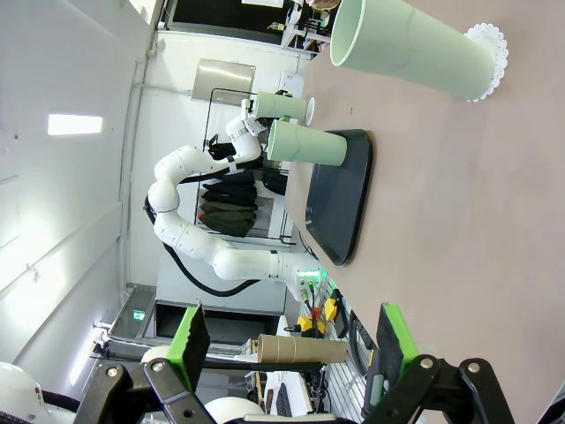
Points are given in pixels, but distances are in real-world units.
The Euclidean distance from the spot at pixel [464, 185] to the spot at pixel [276, 25] measures 3.72 m.
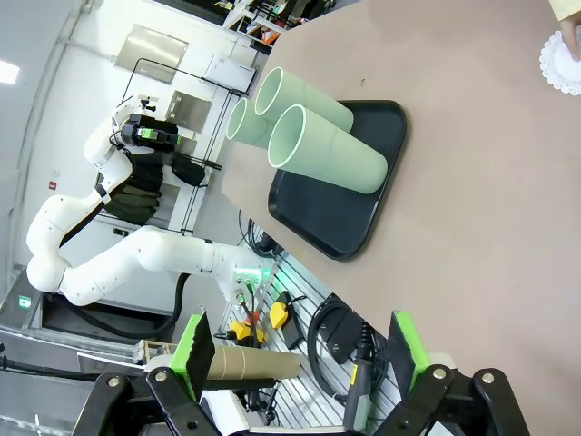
The Euclidean distance from the spot at pixel [82, 86] to the spot at pixel [381, 362] measures 4.22 m.
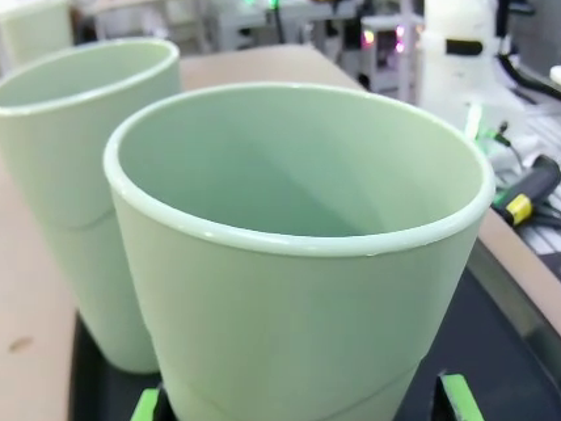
The Euclidean distance from the spot at pixel [39, 420] to the spot at pixel [210, 369] measures 0.19 m.
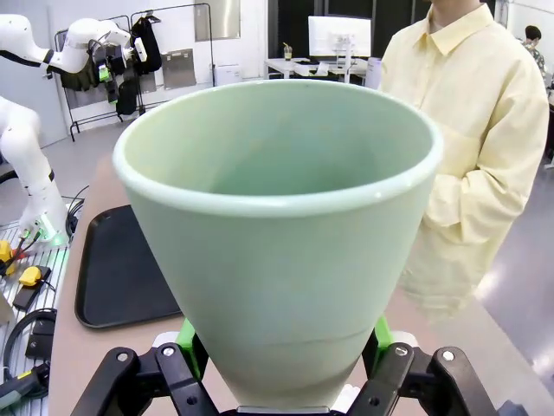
The Euclidean distance from the spot at pixel [497, 355] to the spot at pixel [278, 25] measures 4.42 m.
